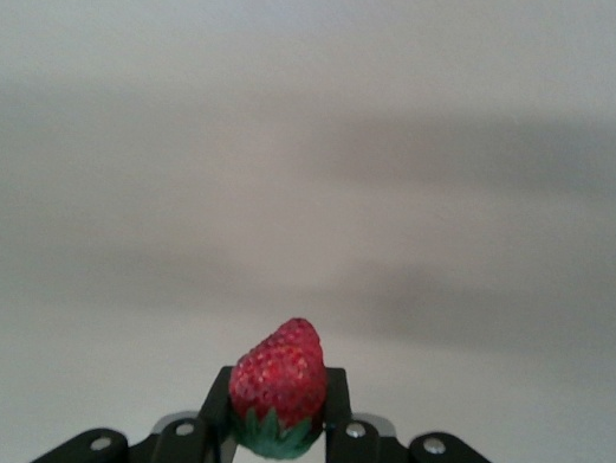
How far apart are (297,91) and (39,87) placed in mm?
127

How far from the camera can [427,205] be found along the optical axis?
0.224 m

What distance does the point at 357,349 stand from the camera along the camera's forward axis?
0.262 metres

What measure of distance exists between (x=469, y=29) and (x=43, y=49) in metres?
0.195

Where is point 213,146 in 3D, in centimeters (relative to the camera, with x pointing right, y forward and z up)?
(-4.6, 22.5, 4.2)

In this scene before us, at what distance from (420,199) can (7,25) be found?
0.693 ft

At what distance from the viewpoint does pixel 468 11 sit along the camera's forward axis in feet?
0.622

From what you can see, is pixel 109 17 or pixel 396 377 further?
pixel 396 377

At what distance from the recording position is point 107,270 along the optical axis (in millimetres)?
260

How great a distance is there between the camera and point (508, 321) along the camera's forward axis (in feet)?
0.800

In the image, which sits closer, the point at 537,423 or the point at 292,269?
the point at 292,269

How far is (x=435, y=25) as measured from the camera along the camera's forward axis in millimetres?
193

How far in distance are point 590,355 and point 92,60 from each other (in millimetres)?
297

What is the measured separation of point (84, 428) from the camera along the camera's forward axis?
0.310 meters

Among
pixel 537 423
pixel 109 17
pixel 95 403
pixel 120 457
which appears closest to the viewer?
pixel 120 457

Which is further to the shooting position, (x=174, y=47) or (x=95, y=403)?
(x=95, y=403)

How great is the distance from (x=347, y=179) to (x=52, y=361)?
22.0cm

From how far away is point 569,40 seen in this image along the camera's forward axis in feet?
0.621

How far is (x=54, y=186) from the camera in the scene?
0.795 feet

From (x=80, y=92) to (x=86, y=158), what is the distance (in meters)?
0.032

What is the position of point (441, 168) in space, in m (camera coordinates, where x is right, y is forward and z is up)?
(0.064, 0.217, 0.030)

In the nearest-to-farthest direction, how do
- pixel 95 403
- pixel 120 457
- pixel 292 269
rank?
pixel 120 457 < pixel 292 269 < pixel 95 403

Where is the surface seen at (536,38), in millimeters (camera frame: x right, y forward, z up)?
(97, 190, 82)
